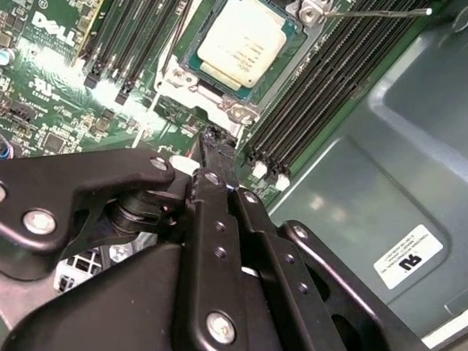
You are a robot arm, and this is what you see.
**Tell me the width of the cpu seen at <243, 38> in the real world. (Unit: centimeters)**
4.3

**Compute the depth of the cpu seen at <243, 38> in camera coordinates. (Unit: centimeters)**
20.7

